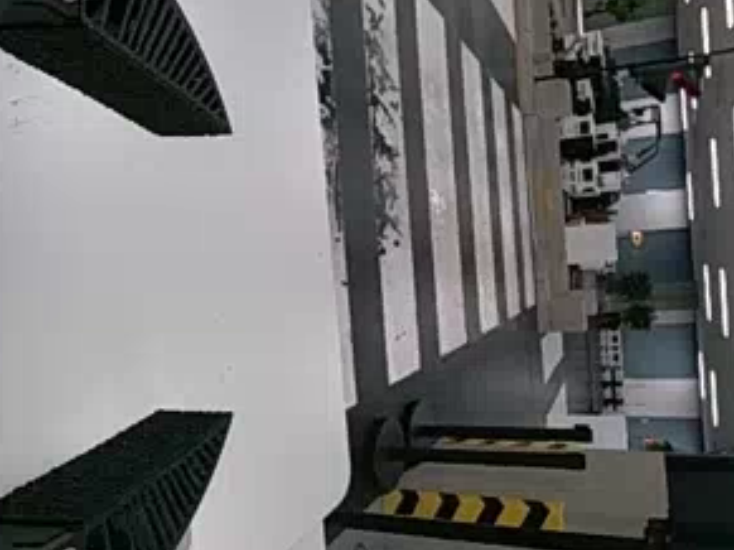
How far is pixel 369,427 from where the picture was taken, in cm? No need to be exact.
241 cm
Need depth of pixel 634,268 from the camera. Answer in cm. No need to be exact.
1299 cm
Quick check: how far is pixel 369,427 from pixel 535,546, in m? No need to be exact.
1.09 m
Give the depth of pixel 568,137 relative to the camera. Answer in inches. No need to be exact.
342 in
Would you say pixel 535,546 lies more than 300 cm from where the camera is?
No
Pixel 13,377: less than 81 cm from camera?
Yes
